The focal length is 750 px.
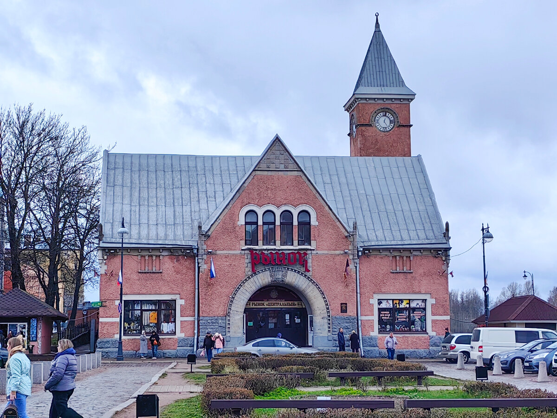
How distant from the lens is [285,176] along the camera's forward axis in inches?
1591

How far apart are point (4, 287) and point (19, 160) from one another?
16.2 m

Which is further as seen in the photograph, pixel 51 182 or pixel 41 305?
pixel 51 182

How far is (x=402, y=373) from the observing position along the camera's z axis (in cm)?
2166

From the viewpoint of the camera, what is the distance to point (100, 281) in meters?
39.1

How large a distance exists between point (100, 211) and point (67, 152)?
852 cm

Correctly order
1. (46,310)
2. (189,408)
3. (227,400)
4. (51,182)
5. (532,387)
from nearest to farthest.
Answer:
(227,400), (189,408), (532,387), (46,310), (51,182)

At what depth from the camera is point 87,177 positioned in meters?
49.6

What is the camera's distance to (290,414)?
1367 cm

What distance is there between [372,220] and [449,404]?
2957 centimetres

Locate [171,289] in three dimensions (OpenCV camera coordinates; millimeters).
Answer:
(-5620, 4224, 39469)

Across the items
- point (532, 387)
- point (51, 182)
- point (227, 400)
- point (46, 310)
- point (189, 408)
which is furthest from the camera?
point (51, 182)

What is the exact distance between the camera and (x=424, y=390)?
21.1 meters

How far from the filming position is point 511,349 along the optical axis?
34656mm

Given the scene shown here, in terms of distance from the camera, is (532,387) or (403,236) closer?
(532,387)

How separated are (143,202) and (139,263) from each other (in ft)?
14.3

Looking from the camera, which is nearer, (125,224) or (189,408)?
(189,408)

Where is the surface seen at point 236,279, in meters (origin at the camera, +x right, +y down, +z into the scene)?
(-2.24, 3.74, 39.50)

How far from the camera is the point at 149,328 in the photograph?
3938 centimetres

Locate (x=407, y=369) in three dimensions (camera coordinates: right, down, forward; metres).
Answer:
(4.19, 5.20, 24.25)

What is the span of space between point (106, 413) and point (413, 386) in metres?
10.1

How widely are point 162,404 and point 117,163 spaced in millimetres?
27580

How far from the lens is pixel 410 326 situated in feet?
135
